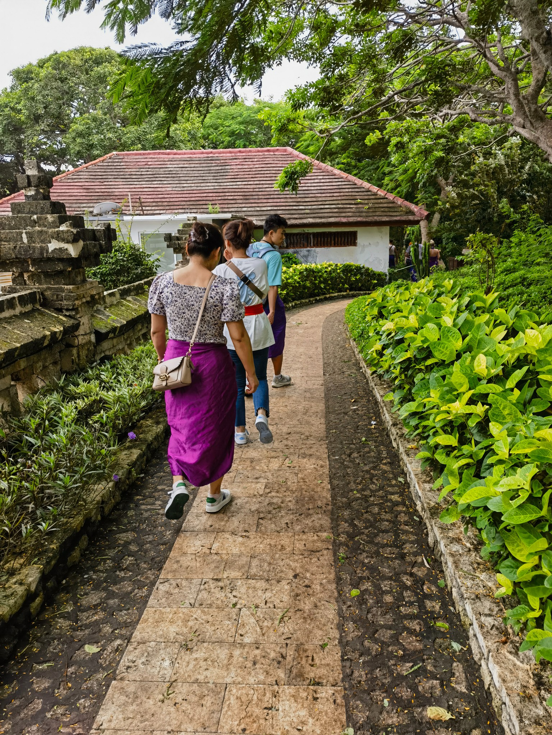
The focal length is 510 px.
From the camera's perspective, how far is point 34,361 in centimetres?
471

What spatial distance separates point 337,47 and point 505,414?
666cm

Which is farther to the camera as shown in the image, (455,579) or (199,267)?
(199,267)

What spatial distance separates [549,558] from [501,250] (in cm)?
1206

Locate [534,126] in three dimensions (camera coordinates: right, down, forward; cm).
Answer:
(353, -329, 688)

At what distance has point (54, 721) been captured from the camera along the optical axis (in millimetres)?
2174

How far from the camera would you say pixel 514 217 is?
1453cm

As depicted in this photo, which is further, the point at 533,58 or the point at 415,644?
the point at 533,58

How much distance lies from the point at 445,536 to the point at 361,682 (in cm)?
98

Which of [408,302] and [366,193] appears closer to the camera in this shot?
[408,302]

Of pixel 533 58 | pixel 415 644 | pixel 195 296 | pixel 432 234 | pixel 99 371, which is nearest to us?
pixel 415 644

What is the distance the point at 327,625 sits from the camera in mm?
2656

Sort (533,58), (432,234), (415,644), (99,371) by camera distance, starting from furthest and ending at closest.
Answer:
(432,234), (533,58), (99,371), (415,644)

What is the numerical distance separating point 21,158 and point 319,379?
34551 mm

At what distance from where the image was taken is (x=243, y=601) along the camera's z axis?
9.32 feet

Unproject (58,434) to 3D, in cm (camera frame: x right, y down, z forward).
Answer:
(-169, 52, 393)

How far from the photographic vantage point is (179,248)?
31.5ft

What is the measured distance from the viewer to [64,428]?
3910 millimetres

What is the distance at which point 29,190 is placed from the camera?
5.33m

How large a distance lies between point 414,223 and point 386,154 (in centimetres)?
609

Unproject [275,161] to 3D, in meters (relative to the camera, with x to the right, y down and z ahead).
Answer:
(-0.01, -8.18, 20.06)

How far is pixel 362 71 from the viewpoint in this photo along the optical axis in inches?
303

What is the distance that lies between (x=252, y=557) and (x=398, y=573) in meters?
0.90
